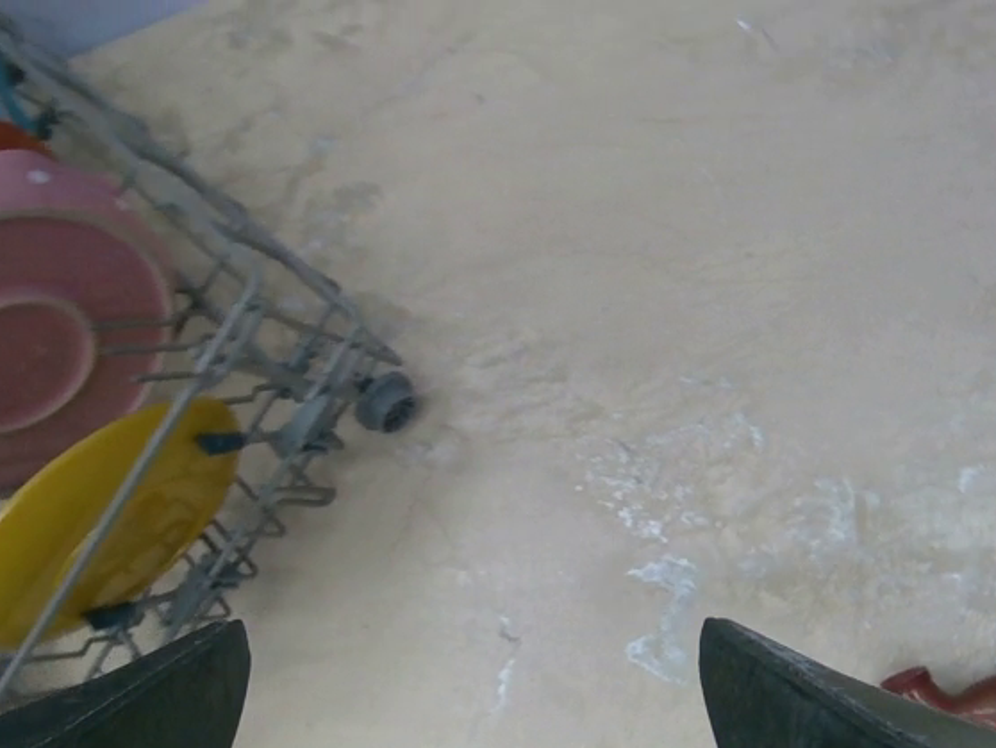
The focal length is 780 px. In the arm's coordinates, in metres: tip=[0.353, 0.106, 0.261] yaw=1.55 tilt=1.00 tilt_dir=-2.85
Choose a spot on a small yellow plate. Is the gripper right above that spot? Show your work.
Small yellow plate: pixel (16, 563)
Spot straight below the gripper: (695, 604)
Gap right in the picture ~ -0.226 m
Gap up in the picture ~ 0.018 m
Picture right, in the arm's axes = (cos(yaw), sin(yaw)) = (cos(1.55), sin(1.55)) = (0.021, 1.000)
Picture up, in the arm's axes = (-sin(yaw), cos(yaw)) = (-1.000, 0.021)
Move = gap right * picture right + gap up * picture up = -0.226 * (0.021, 1.000) + 0.018 * (-1.000, 0.021) = (-0.023, -0.226) m
Target = tip + move = (0.353, 0.106) + (-0.023, -0.226) = (0.330, -0.120) m
Length of the move = sqrt((-0.023)**2 + (-0.226)**2) = 0.227 m
Lined up (within 0.02 m)? 0.227 >= 0.02, so no
